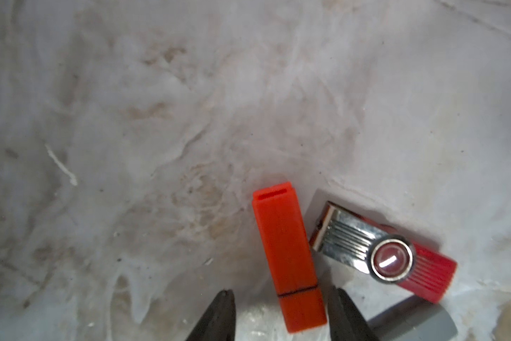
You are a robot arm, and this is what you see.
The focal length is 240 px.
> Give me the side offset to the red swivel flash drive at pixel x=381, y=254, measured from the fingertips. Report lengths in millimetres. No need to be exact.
35 millimeters right
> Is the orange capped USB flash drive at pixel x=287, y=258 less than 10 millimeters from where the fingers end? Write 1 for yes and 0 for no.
0
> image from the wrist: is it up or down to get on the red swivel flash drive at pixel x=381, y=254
up
